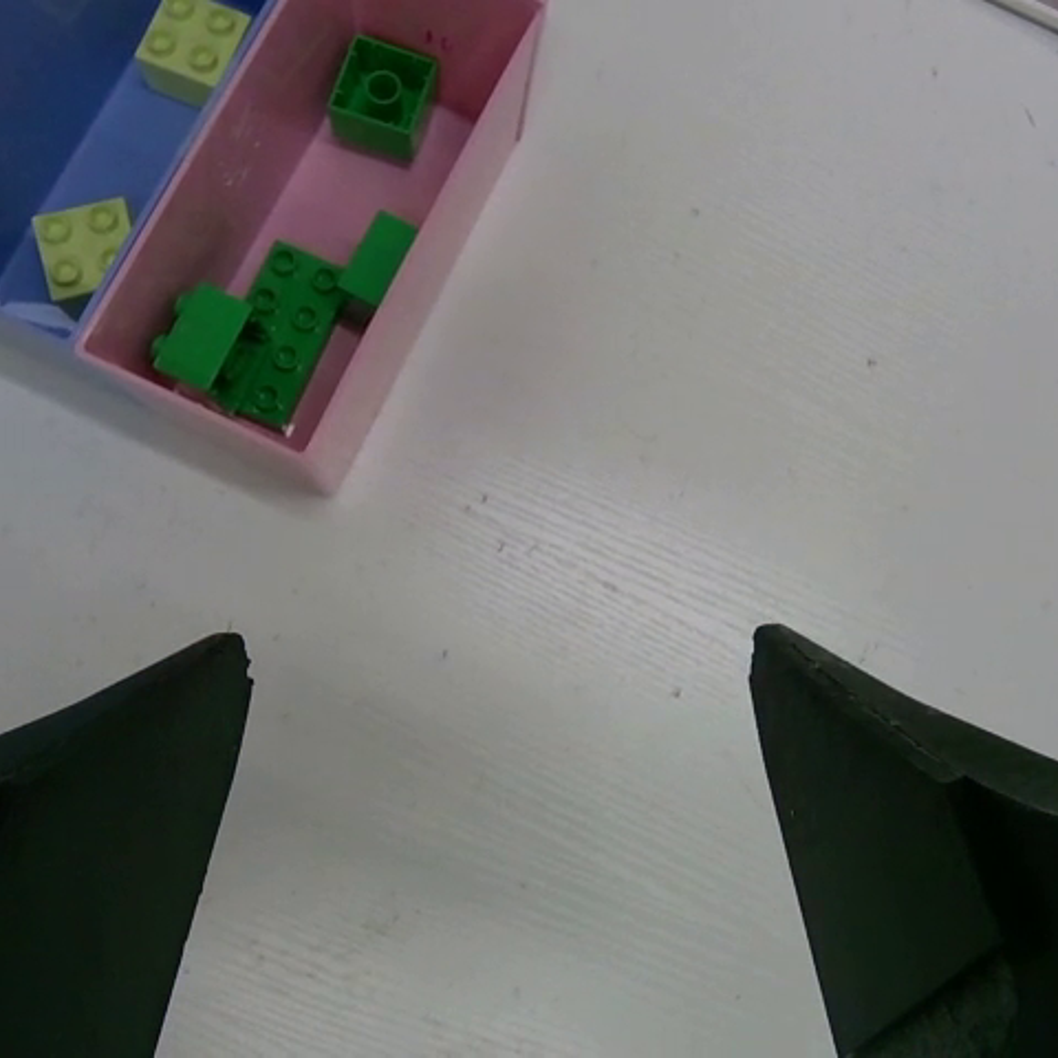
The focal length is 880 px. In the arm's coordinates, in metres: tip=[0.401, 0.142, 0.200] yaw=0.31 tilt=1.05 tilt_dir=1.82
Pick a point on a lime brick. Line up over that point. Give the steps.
Lime brick: at (188, 45)
Spot straight below the gripper: (465, 670)
Error right in the picture ≈ -0.103 m
Error up in the picture ≈ 0.221 m
Picture right, in the arm's axes = (cos(yaw), sin(yaw)) = (cos(0.31), sin(0.31)) = (0.952, 0.305)
Picture up, in the arm's axes = (-sin(yaw), cos(yaw)) = (-0.305, 0.952)
Move = error right * picture right + error up * picture up = -0.103 * (0.952, 0.305) + 0.221 * (-0.305, 0.952) = (-0.165, 0.179) m
New position = tip + move = (0.401, 0.142) + (-0.165, 0.179) = (0.236, 0.321) m
Distance to move = sqrt((-0.165)^2 + 0.179^2) = 0.243 m
Already lined up (within 0.02 m)? 0.243 >= 0.02, so no
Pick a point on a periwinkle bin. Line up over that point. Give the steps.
Periwinkle bin: at (36, 120)
Spot straight below the gripper: (465, 670)
Error right in the picture ≈ -0.150 m
Error up in the picture ≈ 0.185 m
Picture right, in the arm's axes = (cos(yaw), sin(yaw)) = (cos(0.31), sin(0.31)) = (0.952, 0.305)
Picture up, in the arm's axes = (-sin(yaw), cos(yaw)) = (-0.305, 0.952)
Move = error right * picture right + error up * picture up = -0.150 * (0.952, 0.305) + 0.185 * (-0.305, 0.952) = (-0.199, 0.130) m
New position = tip + move = (0.401, 0.142) + (-0.199, 0.130) = (0.202, 0.272) m
Distance to move = sqrt((-0.199)^2 + 0.130^2) = 0.238 m
Already lined up (within 0.02 m)? 0.238 >= 0.02, so no
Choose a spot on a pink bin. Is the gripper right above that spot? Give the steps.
Pink bin: at (267, 175)
Spot straight below the gripper: (465, 670)
Error right in the picture ≈ -0.073 m
Error up in the picture ≈ 0.173 m
Picture right, in the arm's axes = (cos(yaw), sin(yaw)) = (cos(0.31), sin(0.31)) = (0.952, 0.305)
Picture up, in the arm's axes = (-sin(yaw), cos(yaw)) = (-0.305, 0.952)
Move = error right * picture right + error up * picture up = -0.073 * (0.952, 0.305) + 0.173 * (-0.305, 0.952) = (-0.122, 0.142) m
New position = tip + move = (0.401, 0.142) + (-0.122, 0.142) = (0.279, 0.284) m
Distance to move = sqrt((-0.122)^2 + 0.142^2) = 0.187 m
Lined up (within 0.02 m)? 0.187 >= 0.02, so no
